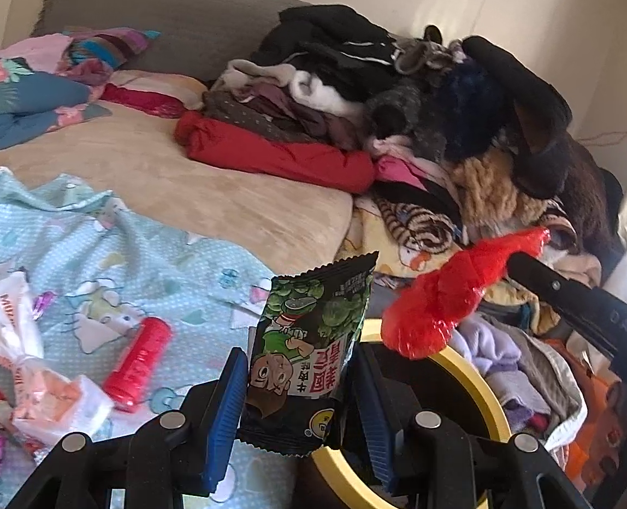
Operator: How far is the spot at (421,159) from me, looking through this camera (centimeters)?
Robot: I'd say 88.7 centimeters.
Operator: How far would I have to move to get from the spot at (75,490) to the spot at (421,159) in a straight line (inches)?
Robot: ~38.1 inches
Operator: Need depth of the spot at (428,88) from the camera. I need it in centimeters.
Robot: 92.1 centimeters from the camera.
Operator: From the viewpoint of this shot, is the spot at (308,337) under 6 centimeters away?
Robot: No.
